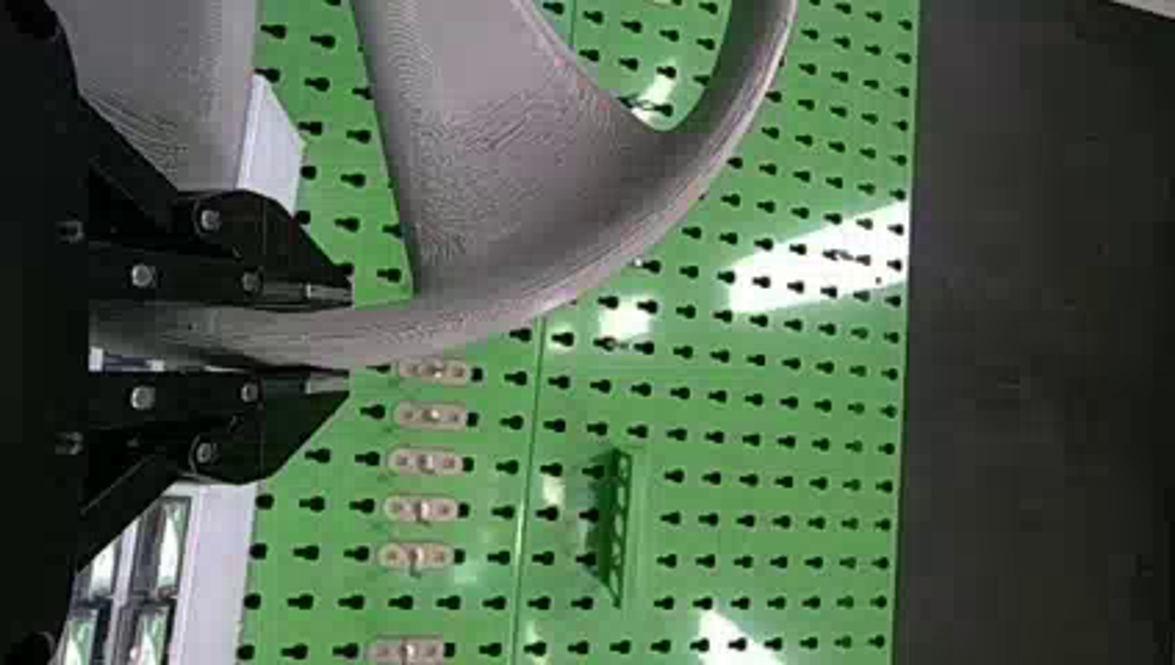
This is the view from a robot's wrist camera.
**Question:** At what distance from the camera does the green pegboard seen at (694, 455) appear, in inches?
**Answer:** 28.3 inches.

